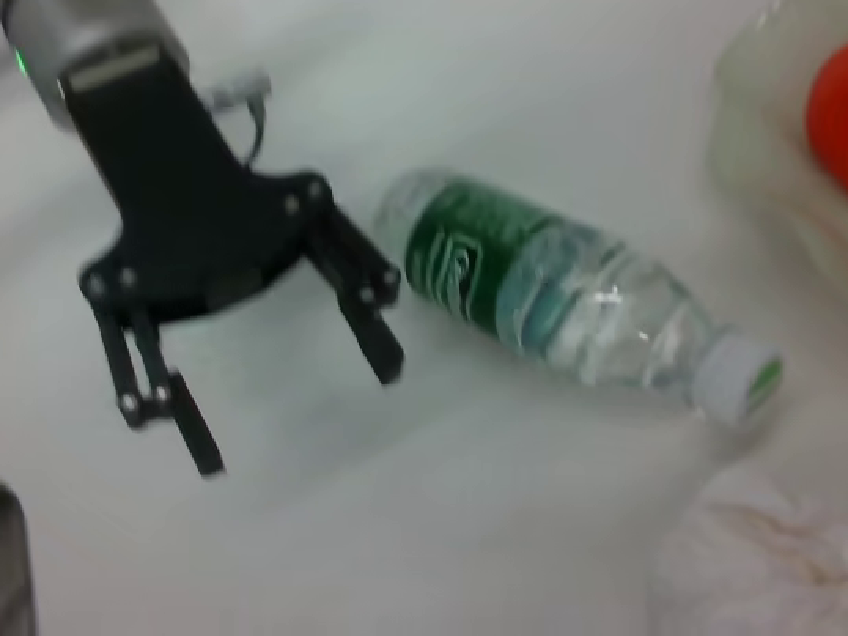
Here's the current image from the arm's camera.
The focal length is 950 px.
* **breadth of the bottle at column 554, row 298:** 5.7 cm
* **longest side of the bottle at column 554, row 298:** 17.9 cm
